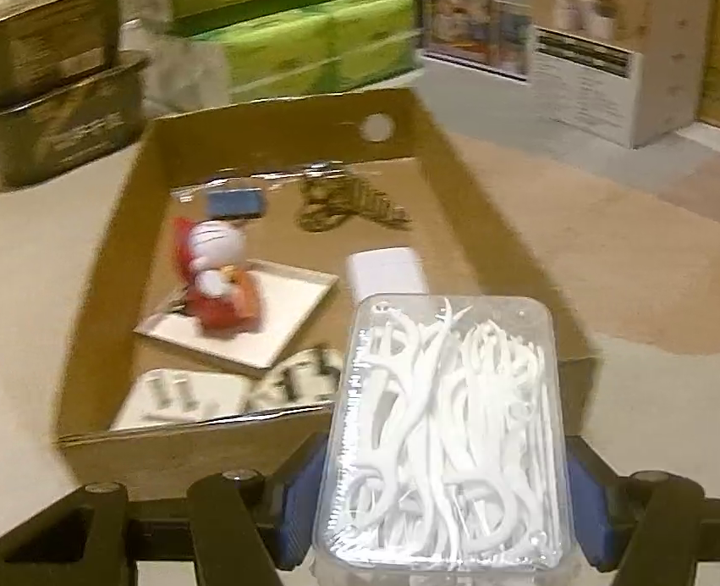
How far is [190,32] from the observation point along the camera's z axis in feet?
1.944

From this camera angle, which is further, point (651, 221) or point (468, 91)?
point (468, 91)

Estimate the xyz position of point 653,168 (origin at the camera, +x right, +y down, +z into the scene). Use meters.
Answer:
(0.251, -0.110, 0.498)

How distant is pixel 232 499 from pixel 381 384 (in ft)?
0.213

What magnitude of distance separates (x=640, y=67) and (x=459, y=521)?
48.5 centimetres

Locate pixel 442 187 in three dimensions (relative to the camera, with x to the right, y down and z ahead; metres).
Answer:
(0.057, -0.074, 0.436)

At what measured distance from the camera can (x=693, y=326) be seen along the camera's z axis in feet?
1.084

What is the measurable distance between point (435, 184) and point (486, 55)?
1.106ft

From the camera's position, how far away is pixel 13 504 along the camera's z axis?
26.7 centimetres

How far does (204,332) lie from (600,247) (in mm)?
259

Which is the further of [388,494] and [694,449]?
[694,449]

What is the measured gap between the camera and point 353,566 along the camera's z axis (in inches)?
4.80

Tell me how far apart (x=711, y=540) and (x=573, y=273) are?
1.034ft

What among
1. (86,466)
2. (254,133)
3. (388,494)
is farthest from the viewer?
(254,133)

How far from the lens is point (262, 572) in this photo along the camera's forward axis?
2.94 inches

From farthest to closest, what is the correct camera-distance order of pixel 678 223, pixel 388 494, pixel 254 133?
pixel 254 133
pixel 678 223
pixel 388 494

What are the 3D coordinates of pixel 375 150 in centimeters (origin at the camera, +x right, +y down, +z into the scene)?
(1.1, -11.8, 51.4)

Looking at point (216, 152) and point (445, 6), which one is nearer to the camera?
point (216, 152)

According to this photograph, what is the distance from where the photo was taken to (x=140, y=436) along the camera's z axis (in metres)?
0.214

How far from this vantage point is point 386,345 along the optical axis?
0.535 ft

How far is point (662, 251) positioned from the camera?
394 mm

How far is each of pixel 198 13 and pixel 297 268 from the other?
359 millimetres

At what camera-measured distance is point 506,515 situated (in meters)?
0.125
